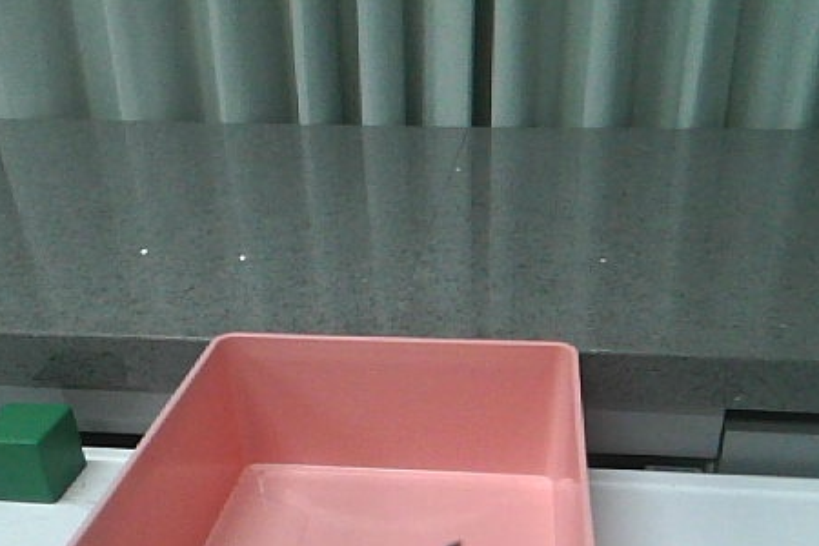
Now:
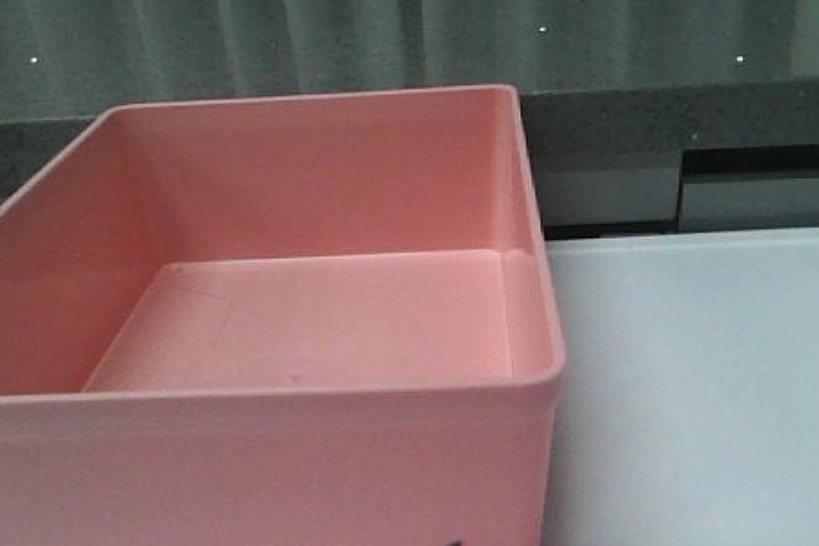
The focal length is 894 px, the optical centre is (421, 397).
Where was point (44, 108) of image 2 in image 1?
[156, 321]
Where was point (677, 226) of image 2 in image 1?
[717, 464]
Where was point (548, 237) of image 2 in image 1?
[596, 466]
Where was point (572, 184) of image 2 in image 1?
[622, 421]
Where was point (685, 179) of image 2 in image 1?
[727, 426]
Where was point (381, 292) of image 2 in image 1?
[441, 517]
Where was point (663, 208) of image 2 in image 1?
[705, 447]
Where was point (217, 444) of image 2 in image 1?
out of view
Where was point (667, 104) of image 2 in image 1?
[713, 370]
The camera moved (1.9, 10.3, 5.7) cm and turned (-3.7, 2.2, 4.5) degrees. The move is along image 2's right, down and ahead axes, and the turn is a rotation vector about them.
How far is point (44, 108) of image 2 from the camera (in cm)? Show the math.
Match in image 1: (156, 321)
Lens distortion: small
Without the rotation = (156, 321) rotated by (3.7, -2.2, -4.5) degrees = (109, 284)
Parallax in y = 284 - 108 = 176 px
Pixels from centre = 284 - 397 = -113 px
Depth = (focal length * move down - pixels from centre * move ahead) / parallax = (894 * 10.3 - (-113) * 5.7) / 176 = (9208.2 - (-644.1)) / 176 = 9852.3 / 176 = 56.0 cm
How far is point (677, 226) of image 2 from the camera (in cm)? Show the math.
Match in image 1: (717, 464)
Lens distortion: small
Without the rotation = (717, 464) rotated by (3.7, -2.2, -4.5) degrees = (681, 384)
Parallax in y = 384 - 226 = 158 px
Pixels from centre = 384 - 397 = -13 px
Depth = (focal length * move down - pixels from centre * move ahead) / parallax = (894 * 10.3 - (-13) * 5.7) / 158 = (9208.2 - (-74.1)) / 158 = 9282.3 / 158 = 58.7 cm
